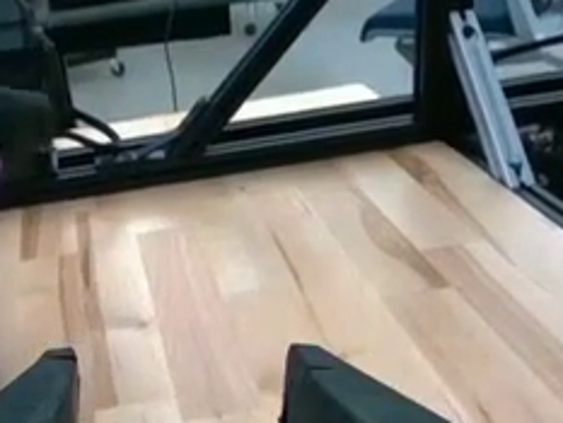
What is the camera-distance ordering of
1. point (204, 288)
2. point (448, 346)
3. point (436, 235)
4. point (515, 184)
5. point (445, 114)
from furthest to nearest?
point (445, 114), point (515, 184), point (436, 235), point (204, 288), point (448, 346)

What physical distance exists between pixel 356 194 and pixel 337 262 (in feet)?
0.340

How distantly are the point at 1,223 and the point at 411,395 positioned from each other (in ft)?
1.162

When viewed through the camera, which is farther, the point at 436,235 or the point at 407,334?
the point at 436,235

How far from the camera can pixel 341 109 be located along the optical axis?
2.394 feet

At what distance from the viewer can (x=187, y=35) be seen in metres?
1.071

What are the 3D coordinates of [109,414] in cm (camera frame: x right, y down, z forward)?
(-8.8, 10.5, 39.1)

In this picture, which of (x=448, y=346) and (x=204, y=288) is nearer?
(x=448, y=346)

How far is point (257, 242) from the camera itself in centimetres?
55.4

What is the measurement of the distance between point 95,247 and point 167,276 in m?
0.073

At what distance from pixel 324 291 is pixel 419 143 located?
24.8 cm

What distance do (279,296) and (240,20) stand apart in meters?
0.703

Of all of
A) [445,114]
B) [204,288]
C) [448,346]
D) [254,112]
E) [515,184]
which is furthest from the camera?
[254,112]

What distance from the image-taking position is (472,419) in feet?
1.278

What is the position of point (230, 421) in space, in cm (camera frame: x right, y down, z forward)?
(-2.6, 10.4, 38.6)

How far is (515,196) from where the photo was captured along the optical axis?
610 mm

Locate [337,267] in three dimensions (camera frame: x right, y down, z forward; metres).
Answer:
(0.033, 0.036, 0.520)

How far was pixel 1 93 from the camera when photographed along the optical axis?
1.111 ft

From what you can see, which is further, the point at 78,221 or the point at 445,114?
the point at 445,114

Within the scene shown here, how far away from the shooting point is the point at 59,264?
0.534 metres

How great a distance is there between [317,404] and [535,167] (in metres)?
0.681

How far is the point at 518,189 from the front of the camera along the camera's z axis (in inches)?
24.32

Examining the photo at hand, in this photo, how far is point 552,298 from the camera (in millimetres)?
482
